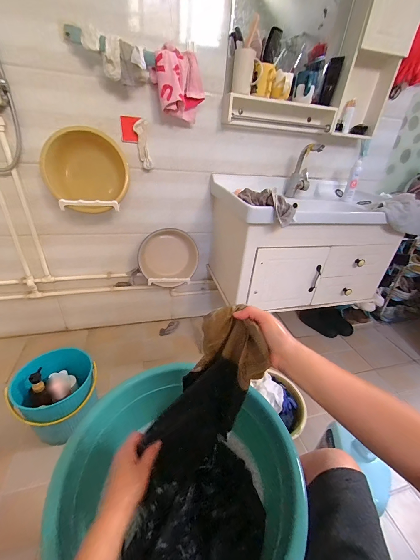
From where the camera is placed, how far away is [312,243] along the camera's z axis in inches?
41.36

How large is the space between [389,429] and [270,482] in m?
0.293

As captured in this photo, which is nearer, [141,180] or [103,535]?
[103,535]

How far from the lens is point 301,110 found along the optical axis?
1117mm

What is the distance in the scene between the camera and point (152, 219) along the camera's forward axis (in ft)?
4.039

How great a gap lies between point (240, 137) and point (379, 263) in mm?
889

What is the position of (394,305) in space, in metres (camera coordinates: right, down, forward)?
(1.279, 0.178, 1.677)

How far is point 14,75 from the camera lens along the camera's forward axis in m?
0.844

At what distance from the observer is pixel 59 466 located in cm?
40.9

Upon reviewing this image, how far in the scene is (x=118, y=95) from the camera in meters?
0.929

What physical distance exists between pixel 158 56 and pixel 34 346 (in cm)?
142.9

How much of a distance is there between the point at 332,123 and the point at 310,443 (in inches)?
53.49

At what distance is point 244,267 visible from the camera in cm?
96.2

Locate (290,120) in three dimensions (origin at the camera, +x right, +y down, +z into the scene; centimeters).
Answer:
(38.8, -76.4, 115.8)

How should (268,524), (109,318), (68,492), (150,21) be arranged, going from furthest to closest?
(109,318)
(150,21)
(268,524)
(68,492)

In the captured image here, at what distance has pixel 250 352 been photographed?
367 mm

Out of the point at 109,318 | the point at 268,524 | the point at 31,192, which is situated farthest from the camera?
the point at 109,318

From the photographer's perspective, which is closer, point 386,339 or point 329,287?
point 329,287

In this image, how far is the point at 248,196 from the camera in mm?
872

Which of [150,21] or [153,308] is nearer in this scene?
[150,21]

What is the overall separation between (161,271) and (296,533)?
1.088m

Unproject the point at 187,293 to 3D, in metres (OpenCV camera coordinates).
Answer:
(-0.139, 0.083, 1.483)

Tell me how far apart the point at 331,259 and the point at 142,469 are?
96.8cm
